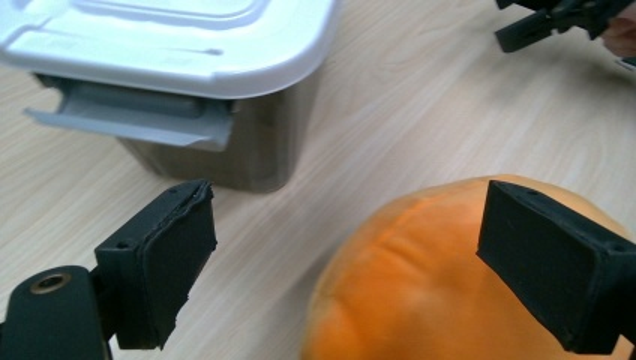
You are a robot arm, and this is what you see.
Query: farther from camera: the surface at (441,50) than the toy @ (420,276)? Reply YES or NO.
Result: YES
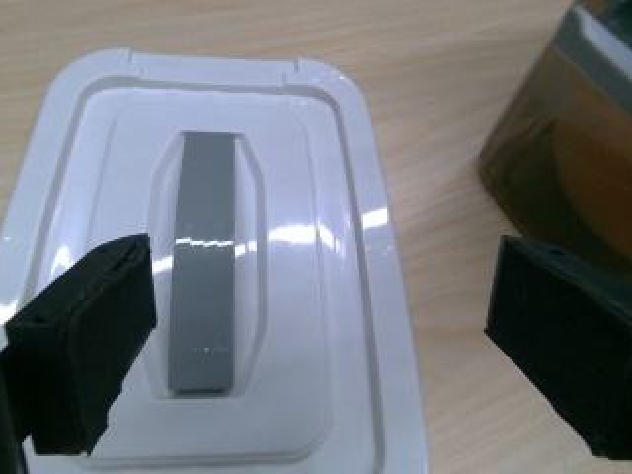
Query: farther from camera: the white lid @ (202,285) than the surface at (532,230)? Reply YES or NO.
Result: NO
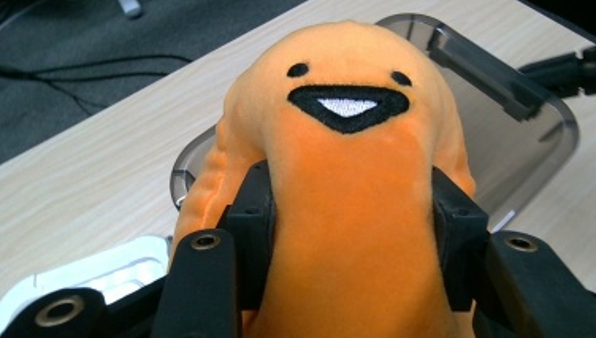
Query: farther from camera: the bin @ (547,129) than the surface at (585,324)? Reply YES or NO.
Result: YES
